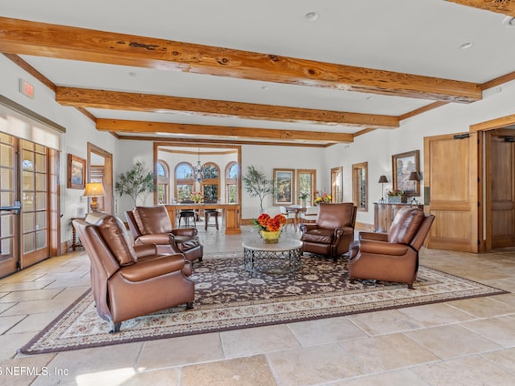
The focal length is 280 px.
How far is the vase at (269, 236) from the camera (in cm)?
391.4
